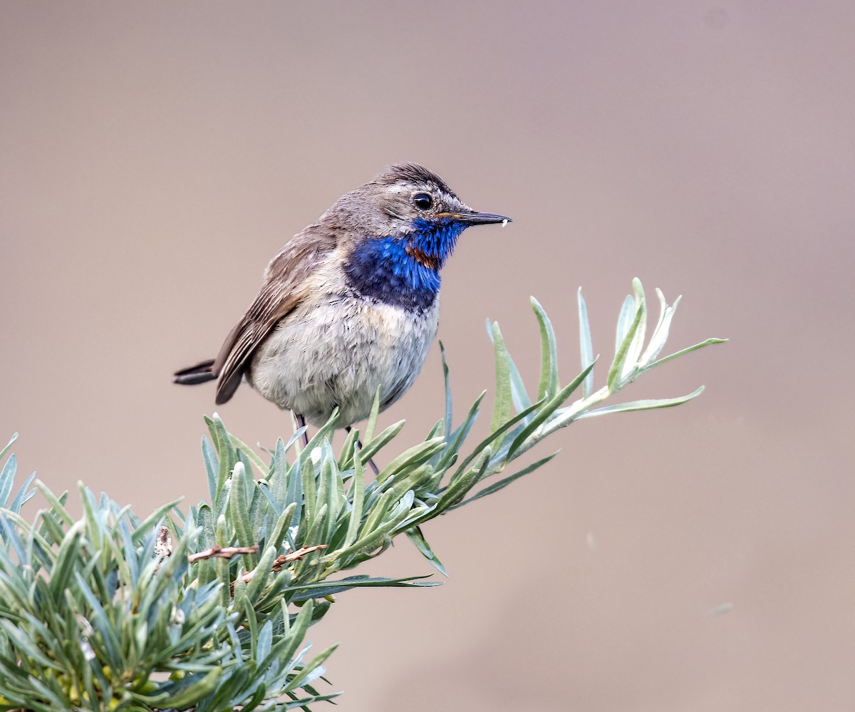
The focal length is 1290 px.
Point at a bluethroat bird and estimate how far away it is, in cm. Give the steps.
Location: (347, 302)
Opposite edges: (224, 402), (449, 189)
Size in pixels = √((449 - 224)² + (402 - 189)²) = 310 px
Actual size ≈ 8.3 cm
Distance = focal length × actual size / size in pixels = 1290 × 8.3 / 310 = 34.5 cm
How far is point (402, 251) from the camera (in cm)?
34.7
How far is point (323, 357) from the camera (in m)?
0.332
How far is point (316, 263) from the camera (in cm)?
34.6
